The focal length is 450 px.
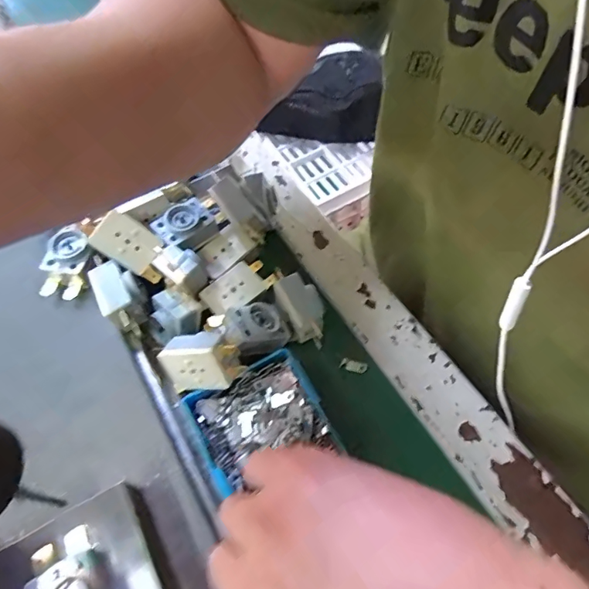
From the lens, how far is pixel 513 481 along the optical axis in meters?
0.253

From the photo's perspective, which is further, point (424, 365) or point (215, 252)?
point (215, 252)

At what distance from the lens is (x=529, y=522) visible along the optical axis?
24.2cm

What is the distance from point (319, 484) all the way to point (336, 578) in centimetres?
3.3

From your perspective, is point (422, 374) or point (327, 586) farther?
point (422, 374)

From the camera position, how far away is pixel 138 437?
0.247 metres

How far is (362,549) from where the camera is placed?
14.5 cm

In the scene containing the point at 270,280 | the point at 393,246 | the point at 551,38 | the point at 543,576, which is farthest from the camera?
the point at 393,246

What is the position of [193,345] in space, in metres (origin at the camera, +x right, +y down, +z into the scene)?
(-0.057, 0.029, 0.258)

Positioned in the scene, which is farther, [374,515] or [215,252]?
[215,252]

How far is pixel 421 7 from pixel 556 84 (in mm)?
77

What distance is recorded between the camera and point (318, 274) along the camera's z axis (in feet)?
1.069

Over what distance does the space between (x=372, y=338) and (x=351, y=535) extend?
0.527 feet

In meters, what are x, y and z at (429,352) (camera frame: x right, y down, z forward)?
(0.087, 0.037, 0.294)

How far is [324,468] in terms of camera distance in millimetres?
177

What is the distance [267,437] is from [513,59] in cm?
22.9

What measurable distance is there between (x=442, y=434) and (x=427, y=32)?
0.220 metres

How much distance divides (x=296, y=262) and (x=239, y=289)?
5.2cm

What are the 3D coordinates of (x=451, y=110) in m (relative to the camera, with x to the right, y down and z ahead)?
(0.080, -0.094, 0.232)

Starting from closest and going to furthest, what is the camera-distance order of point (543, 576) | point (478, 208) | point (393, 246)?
point (543, 576), point (478, 208), point (393, 246)

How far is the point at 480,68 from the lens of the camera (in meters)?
0.216

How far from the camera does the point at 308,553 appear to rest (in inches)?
5.98

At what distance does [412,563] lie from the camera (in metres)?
0.139
